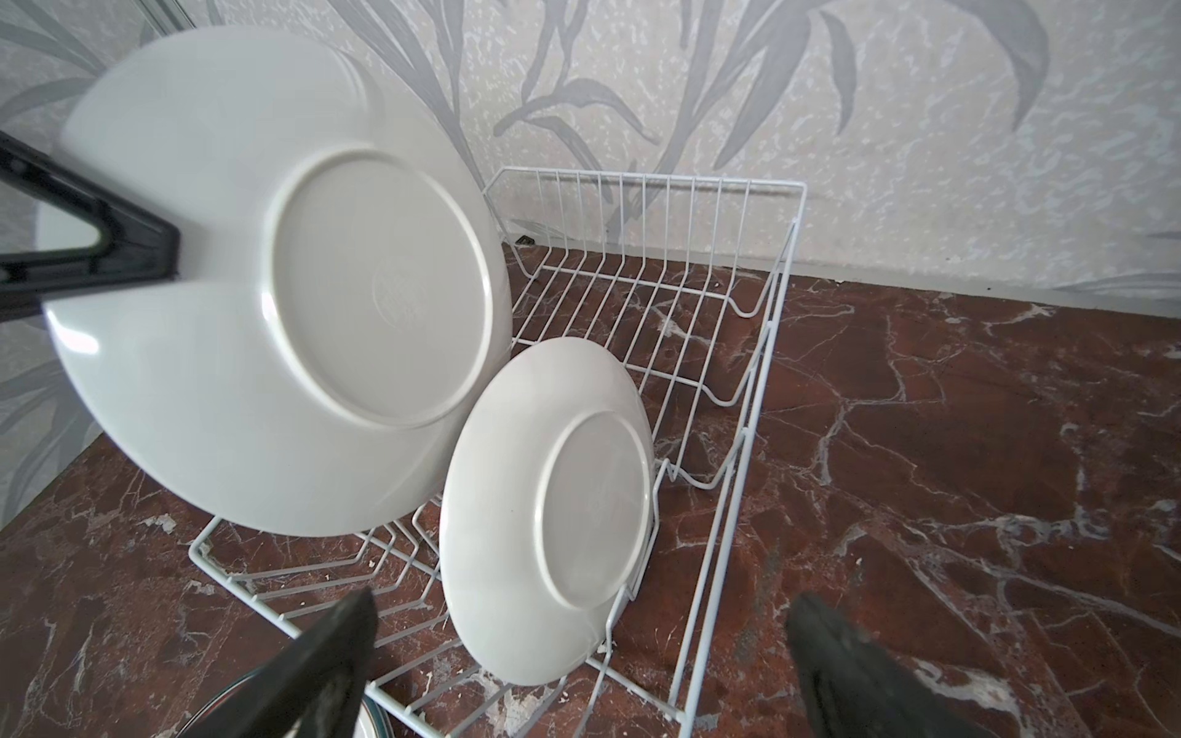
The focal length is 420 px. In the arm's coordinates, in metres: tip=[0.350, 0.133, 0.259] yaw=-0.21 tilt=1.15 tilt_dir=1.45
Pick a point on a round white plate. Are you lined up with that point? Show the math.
Round white plate: at (547, 495)
Spot straight below the gripper: (644, 684)
Error right in the picture: about -0.032 m
Error up in the picture: about 0.067 m
Picture right, in the arm's axes = (cos(yaw), sin(yaw)) = (cos(-0.21), sin(-0.21)) = (0.978, -0.208)
Picture up, in the arm's axes = (-sin(yaw), cos(yaw)) = (0.208, 0.978)
Move = error right * picture right + error up * picture up = -0.032 * (0.978, -0.208) + 0.067 * (0.208, 0.978) = (-0.017, 0.072) m
Goal = tip + move = (0.350, 0.133) + (-0.017, 0.072) = (0.333, 0.205) m
Distance to move = sqrt((-0.017)^2 + 0.072^2) = 0.074 m
Lined up (within 0.02 m)? 0.074 >= 0.02, so no
